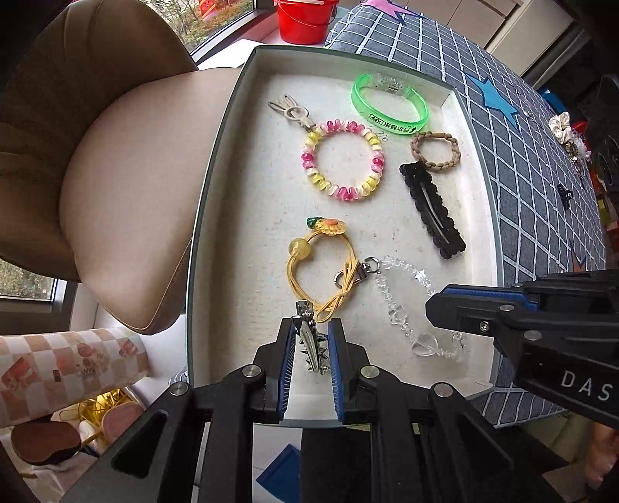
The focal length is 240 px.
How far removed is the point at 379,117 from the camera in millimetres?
167

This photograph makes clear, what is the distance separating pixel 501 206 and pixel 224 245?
26.7cm

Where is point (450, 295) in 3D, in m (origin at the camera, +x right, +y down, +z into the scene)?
(0.070, 0.016, 0.106)

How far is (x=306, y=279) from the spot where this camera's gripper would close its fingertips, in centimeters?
3.5

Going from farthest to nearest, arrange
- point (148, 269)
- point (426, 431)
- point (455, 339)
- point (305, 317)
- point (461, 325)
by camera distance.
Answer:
1. point (148, 269)
2. point (455, 339)
3. point (305, 317)
4. point (461, 325)
5. point (426, 431)

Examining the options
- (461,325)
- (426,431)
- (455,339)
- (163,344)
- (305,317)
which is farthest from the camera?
(163,344)

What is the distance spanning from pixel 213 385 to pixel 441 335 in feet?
0.53

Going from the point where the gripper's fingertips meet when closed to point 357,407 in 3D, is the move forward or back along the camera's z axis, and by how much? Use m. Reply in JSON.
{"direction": "back", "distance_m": 0.063}

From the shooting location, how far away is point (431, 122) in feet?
0.63

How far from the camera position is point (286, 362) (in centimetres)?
8.9

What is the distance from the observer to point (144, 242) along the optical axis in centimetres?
26.5

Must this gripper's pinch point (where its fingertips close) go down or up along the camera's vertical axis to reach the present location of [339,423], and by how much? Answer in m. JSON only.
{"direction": "down", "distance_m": 0.057}

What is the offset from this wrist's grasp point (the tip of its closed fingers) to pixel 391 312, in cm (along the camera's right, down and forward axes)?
(5.5, -0.1, 2.7)

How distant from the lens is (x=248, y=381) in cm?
7.4

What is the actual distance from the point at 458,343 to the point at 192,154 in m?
0.39

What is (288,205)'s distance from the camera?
161 millimetres

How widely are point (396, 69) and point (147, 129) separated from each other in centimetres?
39.1

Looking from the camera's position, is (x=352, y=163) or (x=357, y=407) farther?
(x=352, y=163)

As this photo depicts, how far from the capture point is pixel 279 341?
0.10 metres

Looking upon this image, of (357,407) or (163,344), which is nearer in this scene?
(357,407)

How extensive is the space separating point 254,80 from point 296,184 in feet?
0.40

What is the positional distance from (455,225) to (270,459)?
895mm

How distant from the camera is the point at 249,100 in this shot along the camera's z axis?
16.7 cm

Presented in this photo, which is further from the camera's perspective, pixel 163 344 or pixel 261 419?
pixel 163 344

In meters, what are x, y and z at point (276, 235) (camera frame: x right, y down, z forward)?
(-0.024, -0.019, 0.157)

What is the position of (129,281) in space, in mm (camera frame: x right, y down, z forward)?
(-248, 22, 255)

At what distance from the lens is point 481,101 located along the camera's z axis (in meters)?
0.22
